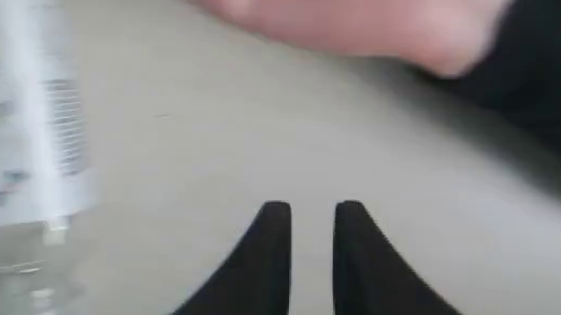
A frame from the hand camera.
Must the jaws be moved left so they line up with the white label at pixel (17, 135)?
yep

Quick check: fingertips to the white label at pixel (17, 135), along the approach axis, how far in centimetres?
12.5

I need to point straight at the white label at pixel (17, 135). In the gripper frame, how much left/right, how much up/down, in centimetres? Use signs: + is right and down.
[-13.5, 3.1]

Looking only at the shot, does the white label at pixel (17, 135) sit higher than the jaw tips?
yep

